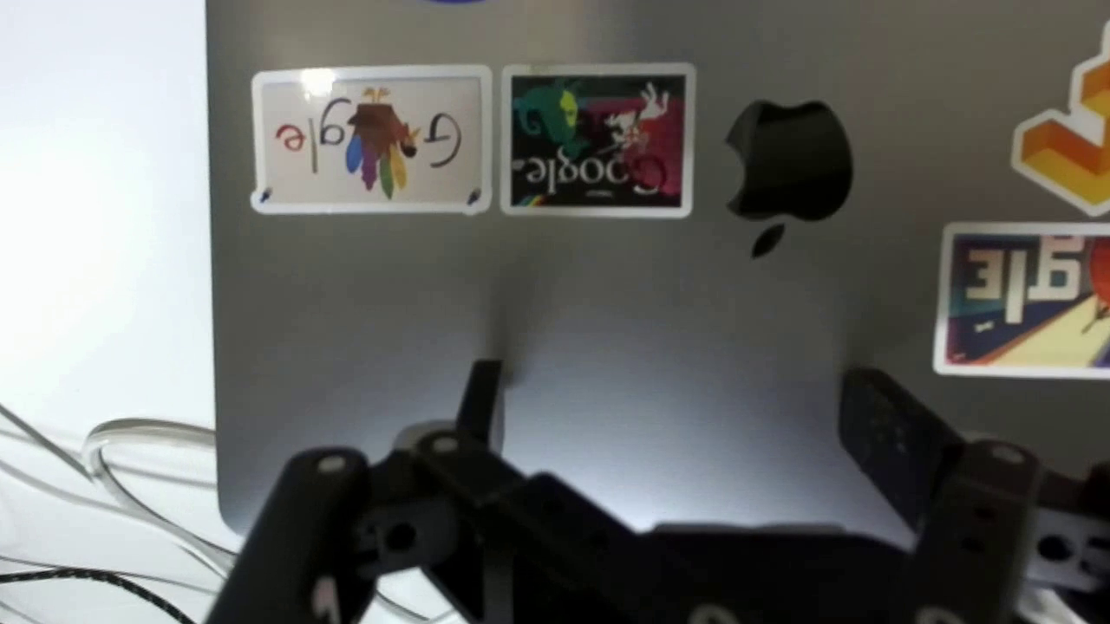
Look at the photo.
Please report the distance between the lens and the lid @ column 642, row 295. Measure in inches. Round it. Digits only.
6

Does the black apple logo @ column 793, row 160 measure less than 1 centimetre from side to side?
no

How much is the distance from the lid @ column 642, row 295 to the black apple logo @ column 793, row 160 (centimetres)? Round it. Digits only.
5

